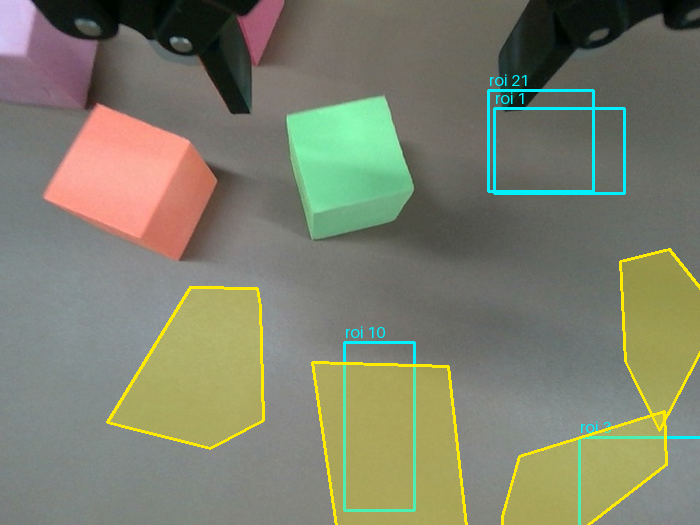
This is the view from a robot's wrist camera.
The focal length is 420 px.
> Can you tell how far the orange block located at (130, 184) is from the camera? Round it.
I'd say 0.23 meters.
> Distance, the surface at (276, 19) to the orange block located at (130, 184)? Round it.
Estimated: 0.17 meters.
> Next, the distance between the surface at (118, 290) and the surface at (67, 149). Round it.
Somewhere around 0.11 meters.
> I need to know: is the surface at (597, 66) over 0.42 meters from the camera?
No.
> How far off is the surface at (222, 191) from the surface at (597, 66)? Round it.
0.29 meters or so.
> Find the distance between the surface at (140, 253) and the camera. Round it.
That's 0.28 meters.
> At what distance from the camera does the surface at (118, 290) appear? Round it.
Estimated at 0.28 meters.
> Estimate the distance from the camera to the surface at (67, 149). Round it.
The surface at (67, 149) sits about 0.29 meters away.
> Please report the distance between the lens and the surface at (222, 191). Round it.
Roughly 0.29 meters from the viewpoint.
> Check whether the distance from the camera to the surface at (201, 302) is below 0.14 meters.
No.
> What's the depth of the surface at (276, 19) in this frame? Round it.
Looks like 0.31 meters.
